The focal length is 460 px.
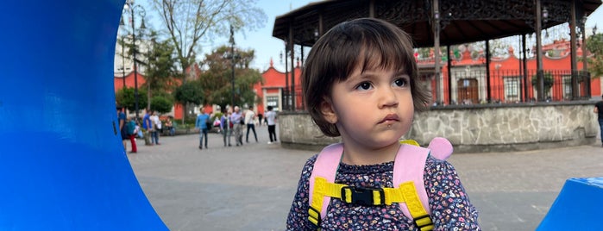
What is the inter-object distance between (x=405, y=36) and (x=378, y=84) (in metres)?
0.20

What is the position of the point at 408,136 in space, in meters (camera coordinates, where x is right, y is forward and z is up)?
(2.55, 11.00, -0.50)

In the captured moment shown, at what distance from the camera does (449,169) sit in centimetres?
130

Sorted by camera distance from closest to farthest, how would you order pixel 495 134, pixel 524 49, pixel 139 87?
pixel 495 134
pixel 524 49
pixel 139 87

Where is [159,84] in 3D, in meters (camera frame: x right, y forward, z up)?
(-10.65, 34.50, 2.36)

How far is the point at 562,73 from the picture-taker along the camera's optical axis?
1329 centimetres

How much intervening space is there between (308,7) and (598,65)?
28.6m

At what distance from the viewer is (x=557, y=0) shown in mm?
12641

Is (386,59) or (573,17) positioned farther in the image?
(573,17)

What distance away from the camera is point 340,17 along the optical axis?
12.8 meters

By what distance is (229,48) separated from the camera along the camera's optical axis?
4141 cm

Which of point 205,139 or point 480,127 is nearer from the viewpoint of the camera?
point 480,127

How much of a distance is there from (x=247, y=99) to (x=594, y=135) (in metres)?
30.0

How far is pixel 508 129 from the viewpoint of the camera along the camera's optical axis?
1102 cm

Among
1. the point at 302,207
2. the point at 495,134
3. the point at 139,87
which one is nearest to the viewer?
the point at 302,207

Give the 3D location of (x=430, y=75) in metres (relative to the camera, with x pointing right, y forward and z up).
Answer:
(6.39, 22.91, 1.99)

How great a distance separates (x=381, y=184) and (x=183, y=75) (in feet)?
111

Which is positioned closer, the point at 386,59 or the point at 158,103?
the point at 386,59

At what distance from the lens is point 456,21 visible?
14.3 meters

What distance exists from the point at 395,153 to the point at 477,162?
323 inches

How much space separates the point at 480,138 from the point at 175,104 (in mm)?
34874

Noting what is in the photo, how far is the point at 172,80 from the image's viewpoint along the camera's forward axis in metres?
36.6

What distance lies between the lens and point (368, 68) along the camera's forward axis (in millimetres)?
1285
